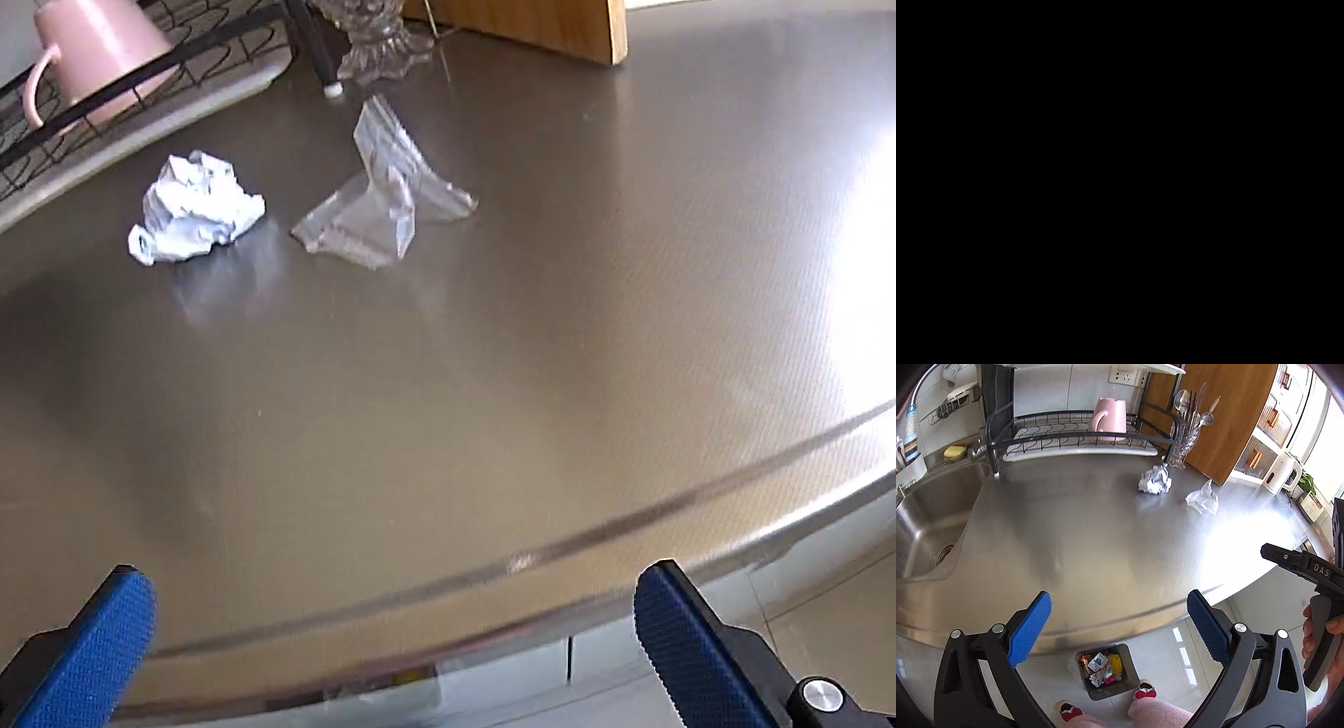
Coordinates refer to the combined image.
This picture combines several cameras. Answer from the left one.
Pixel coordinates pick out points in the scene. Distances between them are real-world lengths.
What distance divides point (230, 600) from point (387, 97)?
295 mm

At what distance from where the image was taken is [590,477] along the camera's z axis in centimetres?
18.2

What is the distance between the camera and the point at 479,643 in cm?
16.1

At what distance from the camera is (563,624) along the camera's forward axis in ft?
0.536

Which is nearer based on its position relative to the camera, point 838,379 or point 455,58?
point 838,379

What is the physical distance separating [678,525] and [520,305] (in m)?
0.101

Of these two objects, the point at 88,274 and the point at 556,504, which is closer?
the point at 556,504

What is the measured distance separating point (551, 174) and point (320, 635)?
21.9 cm

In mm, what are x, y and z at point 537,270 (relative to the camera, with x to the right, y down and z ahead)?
(36, -37, 235)

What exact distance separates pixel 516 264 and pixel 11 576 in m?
0.260

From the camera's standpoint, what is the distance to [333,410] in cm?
21.7

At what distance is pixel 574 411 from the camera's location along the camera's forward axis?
0.197 metres

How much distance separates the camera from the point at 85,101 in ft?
0.956

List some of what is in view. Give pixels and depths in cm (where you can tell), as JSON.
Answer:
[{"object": "dish rack", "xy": [12, 123]}, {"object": "bag", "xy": [386, 206], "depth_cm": 22.8}, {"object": "ball", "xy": [197, 210], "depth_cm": 26.1}]

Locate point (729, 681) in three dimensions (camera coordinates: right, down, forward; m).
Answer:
(0.042, 0.044, 0.071)

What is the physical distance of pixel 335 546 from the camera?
18.6 cm

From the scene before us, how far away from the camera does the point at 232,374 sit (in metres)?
0.237

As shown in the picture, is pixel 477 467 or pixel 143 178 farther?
pixel 143 178
